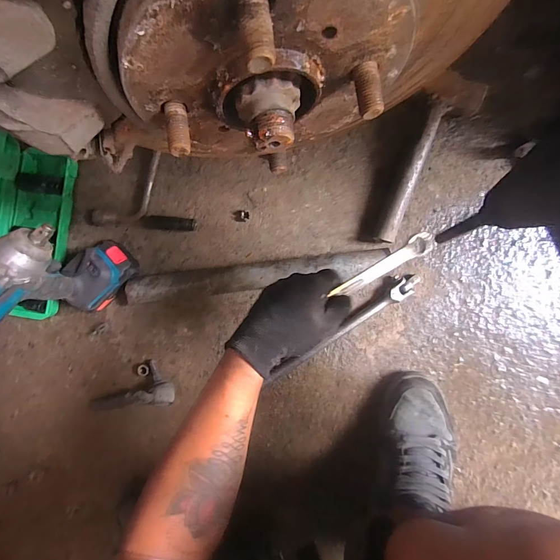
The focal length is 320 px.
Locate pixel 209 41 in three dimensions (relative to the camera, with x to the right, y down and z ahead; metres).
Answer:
(-0.029, -0.098, 0.127)

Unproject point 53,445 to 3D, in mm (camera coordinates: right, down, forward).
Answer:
(-406, 295, 547)

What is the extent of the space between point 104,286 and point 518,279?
25.43 inches

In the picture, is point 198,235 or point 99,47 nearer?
point 99,47

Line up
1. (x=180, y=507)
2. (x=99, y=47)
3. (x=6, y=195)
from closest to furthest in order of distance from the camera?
(x=99, y=47) < (x=180, y=507) < (x=6, y=195)

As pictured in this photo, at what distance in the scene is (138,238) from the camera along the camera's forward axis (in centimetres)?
54.2

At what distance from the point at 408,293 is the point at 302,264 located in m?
0.171

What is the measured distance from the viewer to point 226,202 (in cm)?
52.6

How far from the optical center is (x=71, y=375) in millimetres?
551

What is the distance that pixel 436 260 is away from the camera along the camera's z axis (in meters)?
0.521

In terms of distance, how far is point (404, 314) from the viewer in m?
0.526

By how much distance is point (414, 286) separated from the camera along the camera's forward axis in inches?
20.50

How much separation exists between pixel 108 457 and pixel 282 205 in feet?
1.703

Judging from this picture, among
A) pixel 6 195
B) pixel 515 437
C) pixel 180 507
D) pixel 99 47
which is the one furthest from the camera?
pixel 515 437

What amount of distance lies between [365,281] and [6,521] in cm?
74.0

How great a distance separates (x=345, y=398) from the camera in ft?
1.743

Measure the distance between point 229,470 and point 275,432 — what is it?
253 millimetres

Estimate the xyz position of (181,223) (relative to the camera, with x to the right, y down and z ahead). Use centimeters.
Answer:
(-17.0, -9.8, 53.5)

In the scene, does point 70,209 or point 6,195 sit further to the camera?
point 70,209

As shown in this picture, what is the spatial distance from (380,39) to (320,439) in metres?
0.538

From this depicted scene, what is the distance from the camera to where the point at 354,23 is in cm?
13.4

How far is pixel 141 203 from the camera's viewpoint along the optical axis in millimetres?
533

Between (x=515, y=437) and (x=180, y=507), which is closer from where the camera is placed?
(x=180, y=507)
